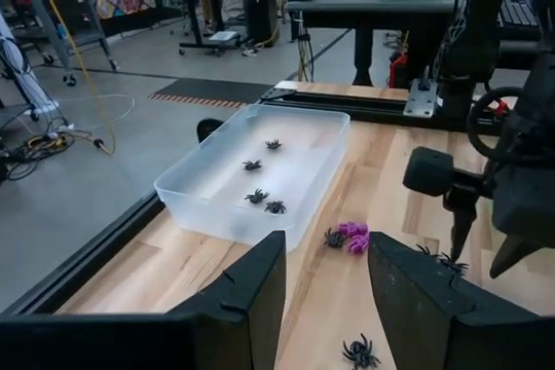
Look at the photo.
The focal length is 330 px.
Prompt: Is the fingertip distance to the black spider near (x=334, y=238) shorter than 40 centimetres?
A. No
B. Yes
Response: B.

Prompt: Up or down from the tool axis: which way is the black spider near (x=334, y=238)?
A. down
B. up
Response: A.

